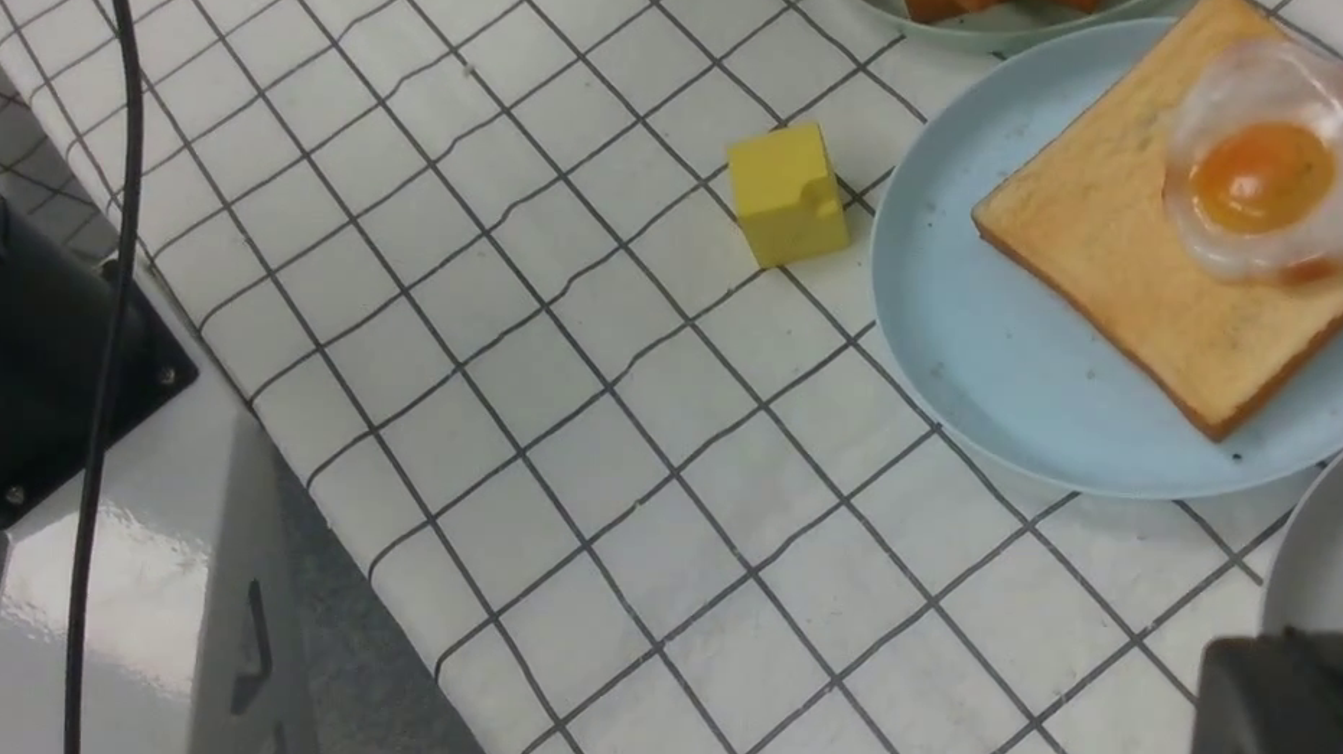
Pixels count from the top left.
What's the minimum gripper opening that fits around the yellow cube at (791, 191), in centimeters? roughly 3.8 centimeters
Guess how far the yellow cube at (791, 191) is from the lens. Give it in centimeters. roughly 46.0 centimeters
